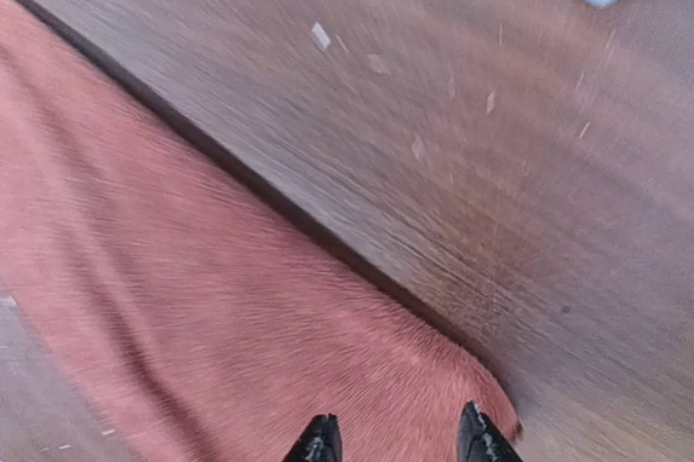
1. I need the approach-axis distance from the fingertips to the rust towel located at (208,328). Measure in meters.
0.05 meters
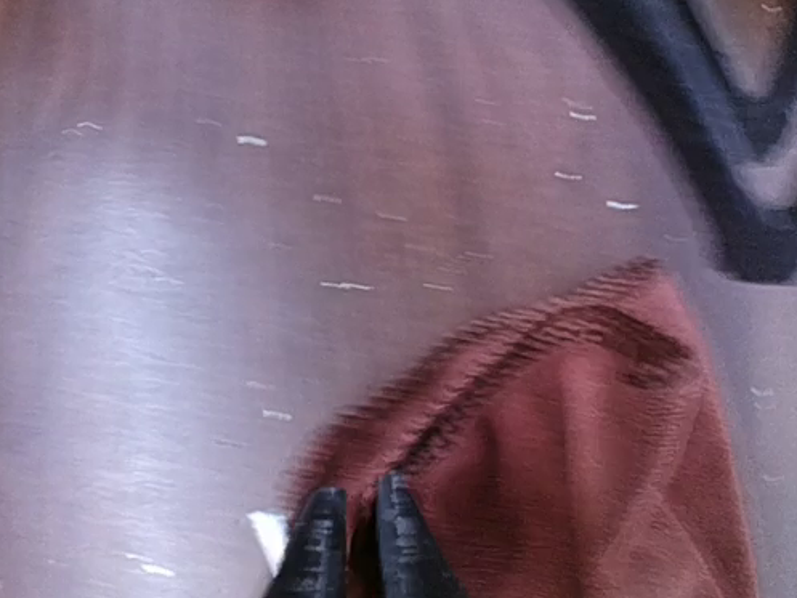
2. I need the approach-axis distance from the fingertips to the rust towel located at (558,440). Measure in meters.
0.04 meters
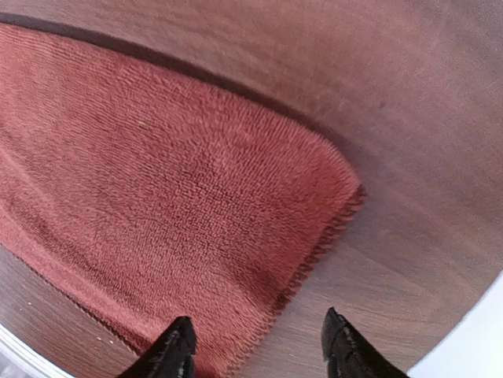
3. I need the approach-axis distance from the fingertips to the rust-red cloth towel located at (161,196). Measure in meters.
0.03 meters
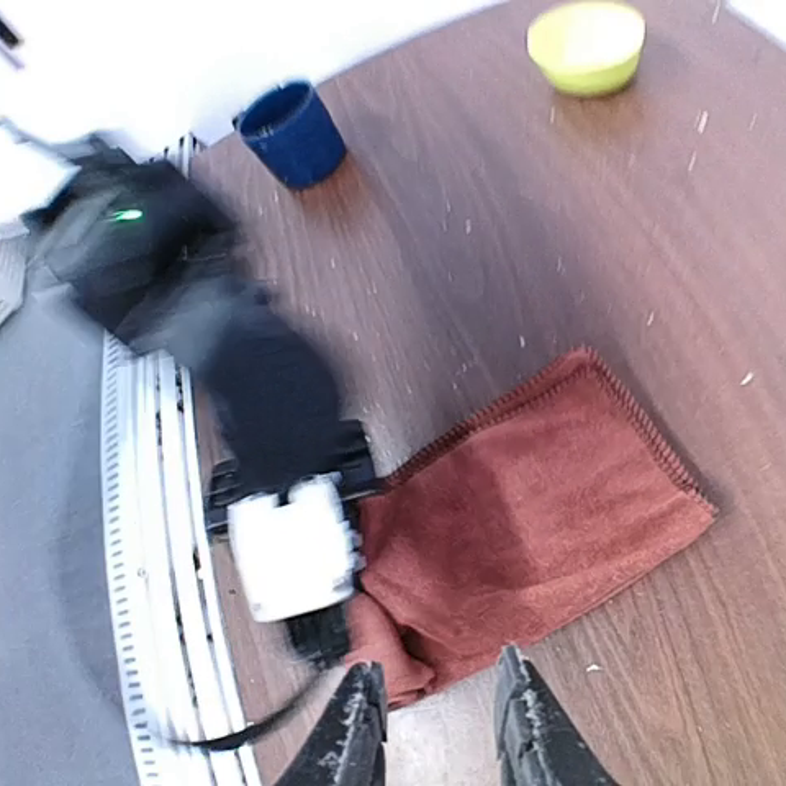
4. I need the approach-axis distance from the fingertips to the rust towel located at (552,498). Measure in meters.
0.21 meters
